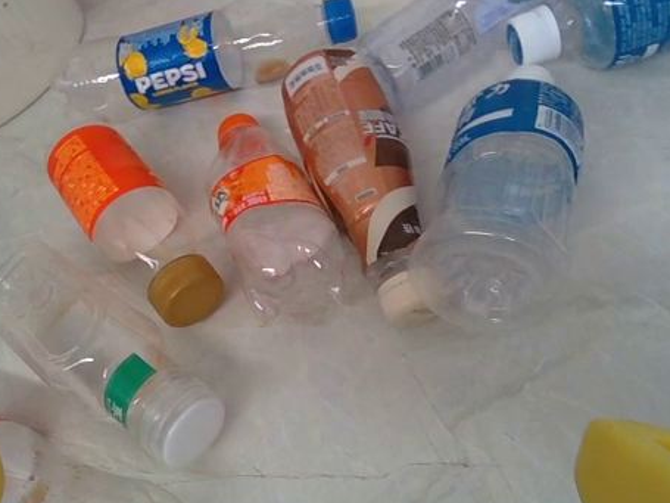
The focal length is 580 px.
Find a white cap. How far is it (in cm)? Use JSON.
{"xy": [535, 37], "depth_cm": 32.1}
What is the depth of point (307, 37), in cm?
40.5
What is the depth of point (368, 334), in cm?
30.3
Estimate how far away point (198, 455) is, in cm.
27.8
